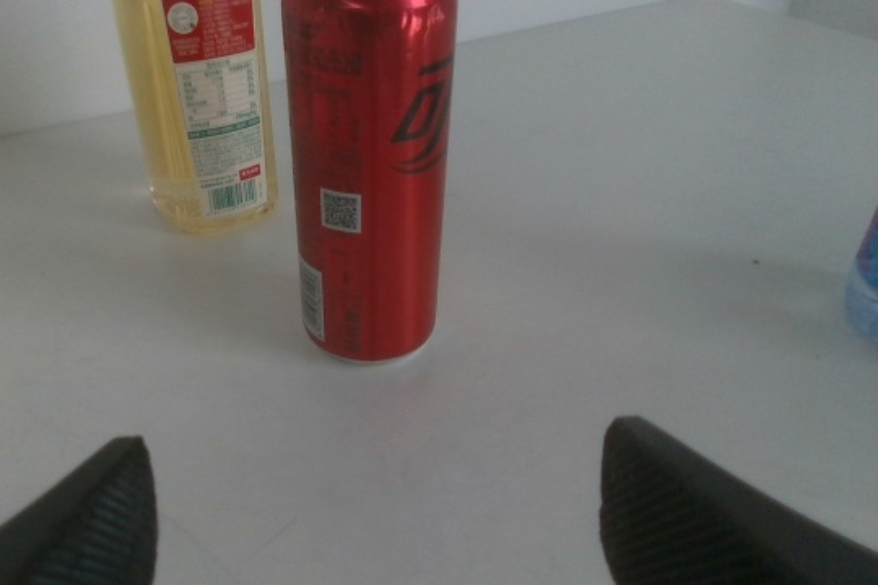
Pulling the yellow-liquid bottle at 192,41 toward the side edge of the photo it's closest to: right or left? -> Left.
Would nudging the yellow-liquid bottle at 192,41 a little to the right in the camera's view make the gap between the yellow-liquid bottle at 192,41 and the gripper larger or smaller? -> Smaller.
